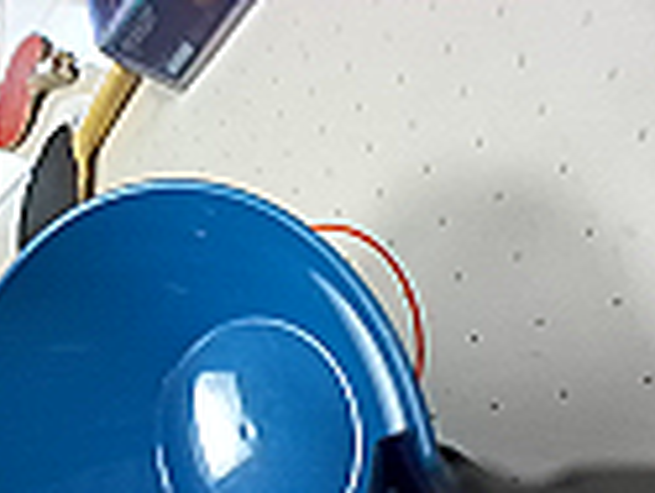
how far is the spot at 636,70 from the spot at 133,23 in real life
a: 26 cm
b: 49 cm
a
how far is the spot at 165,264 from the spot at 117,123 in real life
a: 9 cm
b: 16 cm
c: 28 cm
c
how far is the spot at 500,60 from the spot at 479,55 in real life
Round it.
1 cm
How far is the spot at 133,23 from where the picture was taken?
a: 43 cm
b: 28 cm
b
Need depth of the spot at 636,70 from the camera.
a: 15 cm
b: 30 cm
a
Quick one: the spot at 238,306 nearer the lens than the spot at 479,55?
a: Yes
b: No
a
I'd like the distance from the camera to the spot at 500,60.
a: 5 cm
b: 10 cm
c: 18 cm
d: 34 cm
c
